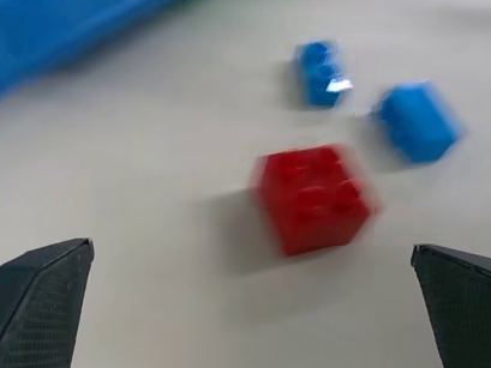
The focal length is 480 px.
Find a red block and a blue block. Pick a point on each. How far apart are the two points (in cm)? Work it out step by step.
Red block: at (315, 205), depth ≈ 15.7 cm
Blue block: at (417, 119), depth ≈ 19.7 cm
Offset in the image plane ≈ 6.4 cm
Depth offset = 19.7 - 15.7 = 4.0 cm
Total distance = √(offset in the image plane² + depth offset²) = √(6.4² + 4.0²) = 7.5 cm
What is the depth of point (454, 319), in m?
0.086
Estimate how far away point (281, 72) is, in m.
0.219
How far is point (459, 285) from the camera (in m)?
0.085
